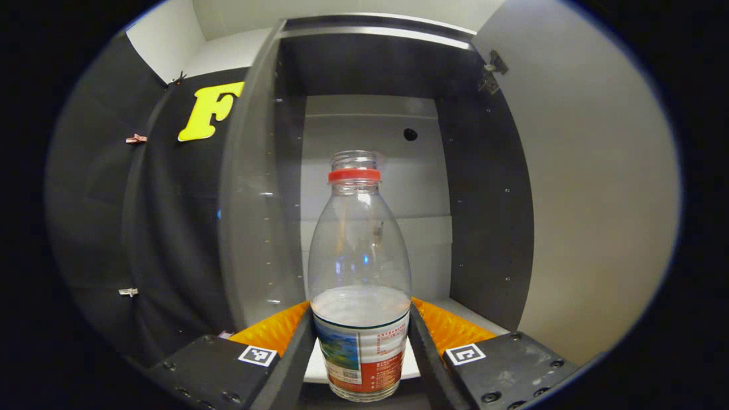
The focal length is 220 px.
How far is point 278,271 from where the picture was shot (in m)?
0.28

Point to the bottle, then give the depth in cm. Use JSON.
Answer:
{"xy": [359, 277], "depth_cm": 9.8}

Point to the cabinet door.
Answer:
(595, 177)

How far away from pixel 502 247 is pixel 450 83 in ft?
1.43

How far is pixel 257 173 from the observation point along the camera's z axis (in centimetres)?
22.4

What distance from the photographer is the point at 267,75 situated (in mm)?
210

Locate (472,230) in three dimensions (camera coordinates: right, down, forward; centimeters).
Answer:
(22.2, 6.0, 39.8)

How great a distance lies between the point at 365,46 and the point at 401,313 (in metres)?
0.43

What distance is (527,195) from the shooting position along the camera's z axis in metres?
0.24

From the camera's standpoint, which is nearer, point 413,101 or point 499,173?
point 499,173

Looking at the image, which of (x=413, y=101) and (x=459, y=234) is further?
(x=413, y=101)

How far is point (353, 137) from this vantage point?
1.631 feet

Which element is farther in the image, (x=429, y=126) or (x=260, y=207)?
(x=429, y=126)

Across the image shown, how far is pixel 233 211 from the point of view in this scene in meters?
0.17

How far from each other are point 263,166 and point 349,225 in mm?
189

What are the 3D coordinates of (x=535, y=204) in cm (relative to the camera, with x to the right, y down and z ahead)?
(23.3, 0.1, 22.2)

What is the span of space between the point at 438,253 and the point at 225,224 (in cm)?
44.8

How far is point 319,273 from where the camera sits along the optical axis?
0.348ft

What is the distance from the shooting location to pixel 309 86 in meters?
0.44
